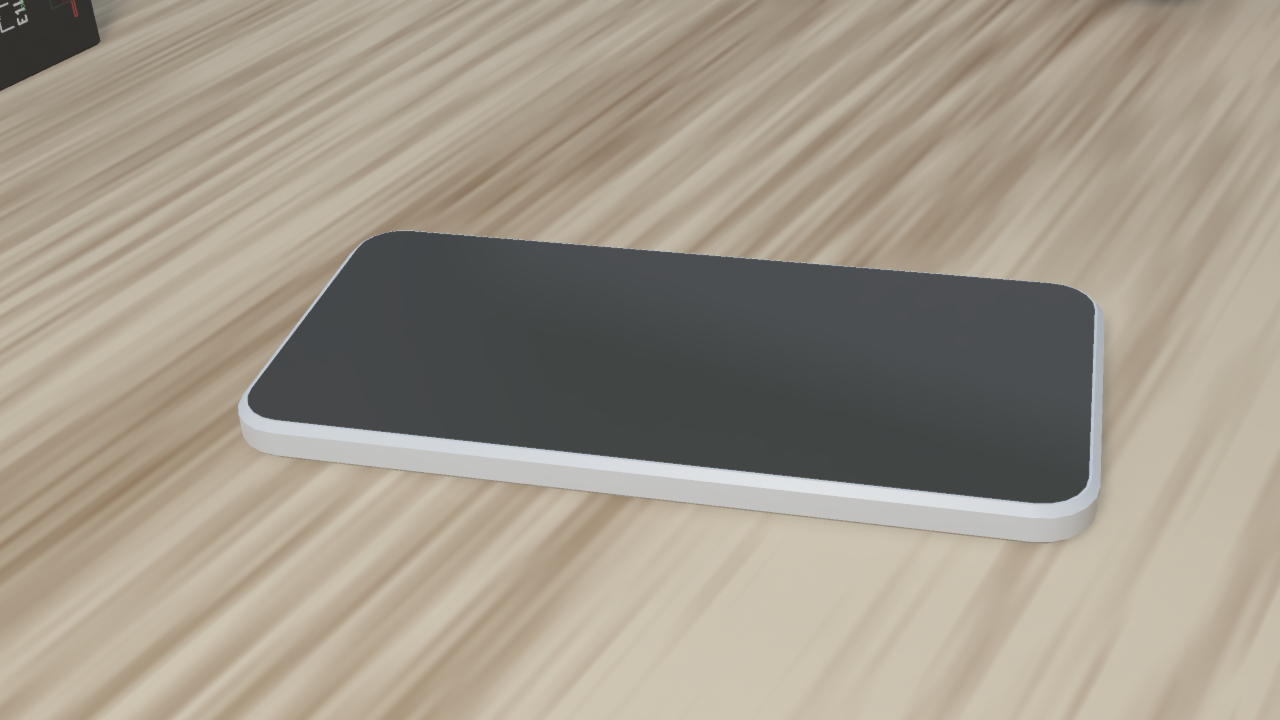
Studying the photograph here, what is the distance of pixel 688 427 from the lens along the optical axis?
300 mm

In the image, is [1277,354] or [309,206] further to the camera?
[309,206]

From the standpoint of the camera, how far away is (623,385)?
31.2cm

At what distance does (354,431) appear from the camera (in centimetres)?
30.4

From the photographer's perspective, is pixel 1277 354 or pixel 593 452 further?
pixel 1277 354

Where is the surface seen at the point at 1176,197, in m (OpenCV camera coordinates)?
(0.121, -0.037, 0.381)

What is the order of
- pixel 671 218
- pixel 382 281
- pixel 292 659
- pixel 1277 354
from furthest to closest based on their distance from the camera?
pixel 671 218 → pixel 382 281 → pixel 1277 354 → pixel 292 659

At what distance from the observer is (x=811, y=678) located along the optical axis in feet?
0.847

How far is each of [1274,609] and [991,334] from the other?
7.8 centimetres

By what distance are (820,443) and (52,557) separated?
0.134m

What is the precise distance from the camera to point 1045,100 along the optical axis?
426mm

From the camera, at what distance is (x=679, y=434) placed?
29.9cm

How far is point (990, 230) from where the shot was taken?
37.2cm

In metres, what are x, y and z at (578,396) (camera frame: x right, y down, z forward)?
(-0.011, 0.007, 0.310)

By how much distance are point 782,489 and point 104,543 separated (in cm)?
11.7

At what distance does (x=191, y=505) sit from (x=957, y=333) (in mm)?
145

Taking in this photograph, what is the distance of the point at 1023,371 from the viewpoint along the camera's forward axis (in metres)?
0.311

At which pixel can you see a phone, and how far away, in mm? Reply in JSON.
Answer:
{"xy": [701, 382], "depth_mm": 312}
